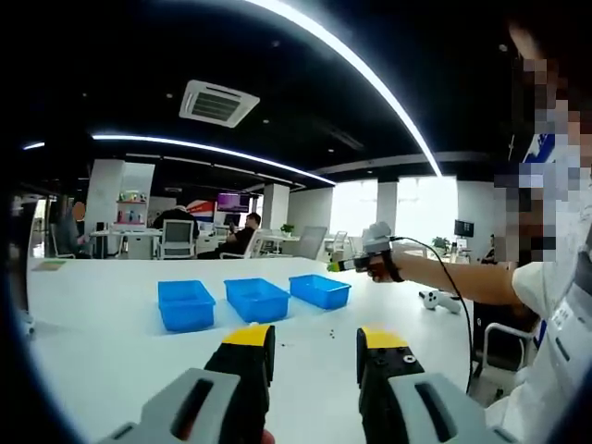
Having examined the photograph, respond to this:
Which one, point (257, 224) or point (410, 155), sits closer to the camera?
point (257, 224)

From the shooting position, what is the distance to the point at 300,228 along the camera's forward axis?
5557 millimetres

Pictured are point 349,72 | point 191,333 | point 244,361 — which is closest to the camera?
point 244,361

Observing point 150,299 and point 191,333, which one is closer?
point 191,333

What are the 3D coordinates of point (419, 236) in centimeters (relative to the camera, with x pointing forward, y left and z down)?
(374.5, -232.8, -5.8)

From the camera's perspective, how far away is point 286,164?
4.253m

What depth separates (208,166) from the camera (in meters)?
4.373

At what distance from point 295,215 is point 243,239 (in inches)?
137.27

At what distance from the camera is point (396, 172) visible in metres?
4.043

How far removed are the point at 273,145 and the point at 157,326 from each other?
3.853m

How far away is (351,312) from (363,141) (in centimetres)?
344.0

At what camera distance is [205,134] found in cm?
282.0

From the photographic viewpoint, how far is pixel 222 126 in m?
2.649

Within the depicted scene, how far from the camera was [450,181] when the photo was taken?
10.738 feet

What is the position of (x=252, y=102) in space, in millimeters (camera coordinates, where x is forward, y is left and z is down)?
(1852, 683, -1628)

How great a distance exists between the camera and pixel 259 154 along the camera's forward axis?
3875mm

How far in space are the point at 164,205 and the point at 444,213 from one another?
6.888m
